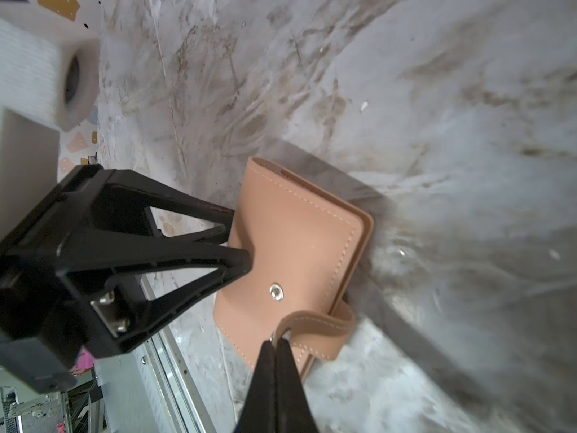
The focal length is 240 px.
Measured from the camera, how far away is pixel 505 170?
0.256 feet

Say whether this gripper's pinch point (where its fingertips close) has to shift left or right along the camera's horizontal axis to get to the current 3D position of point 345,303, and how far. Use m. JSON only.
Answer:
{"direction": "right", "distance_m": 0.030}

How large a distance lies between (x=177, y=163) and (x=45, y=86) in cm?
15.7

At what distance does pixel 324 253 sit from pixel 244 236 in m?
0.052

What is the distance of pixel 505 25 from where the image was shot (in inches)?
2.98

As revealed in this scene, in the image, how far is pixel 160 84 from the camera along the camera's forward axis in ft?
0.791

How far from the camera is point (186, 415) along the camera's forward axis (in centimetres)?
25.1

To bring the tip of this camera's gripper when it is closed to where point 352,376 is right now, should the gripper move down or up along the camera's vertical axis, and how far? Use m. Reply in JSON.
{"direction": "down", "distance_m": 0.021}

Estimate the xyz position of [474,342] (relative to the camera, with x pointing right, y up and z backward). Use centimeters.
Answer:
(6.3, -4.0, -8.6)

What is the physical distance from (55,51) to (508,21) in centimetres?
13.9

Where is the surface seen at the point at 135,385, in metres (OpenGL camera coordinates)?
(-0.242, -0.248, -0.371)

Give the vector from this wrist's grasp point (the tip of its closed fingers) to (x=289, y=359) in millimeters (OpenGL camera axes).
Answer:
(5, 5, 14)

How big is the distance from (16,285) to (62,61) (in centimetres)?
7.5

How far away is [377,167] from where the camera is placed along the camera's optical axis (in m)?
0.103

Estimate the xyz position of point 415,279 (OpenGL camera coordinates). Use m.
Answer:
(0.049, -0.023, -0.097)

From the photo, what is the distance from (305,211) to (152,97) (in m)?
0.249

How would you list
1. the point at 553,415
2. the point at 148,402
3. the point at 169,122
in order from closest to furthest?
the point at 553,415 → the point at 169,122 → the point at 148,402

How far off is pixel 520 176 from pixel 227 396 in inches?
8.79

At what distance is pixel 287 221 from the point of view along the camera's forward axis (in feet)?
0.386

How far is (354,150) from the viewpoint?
4.30 inches

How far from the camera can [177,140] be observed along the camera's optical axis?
0.737ft

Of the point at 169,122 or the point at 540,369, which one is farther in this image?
the point at 169,122

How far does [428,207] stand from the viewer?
0.092 metres

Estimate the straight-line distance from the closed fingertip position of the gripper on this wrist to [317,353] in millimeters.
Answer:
19

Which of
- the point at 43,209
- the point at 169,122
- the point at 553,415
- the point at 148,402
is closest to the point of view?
the point at 553,415

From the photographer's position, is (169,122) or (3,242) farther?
(169,122)

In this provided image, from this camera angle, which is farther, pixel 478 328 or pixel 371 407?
pixel 371 407
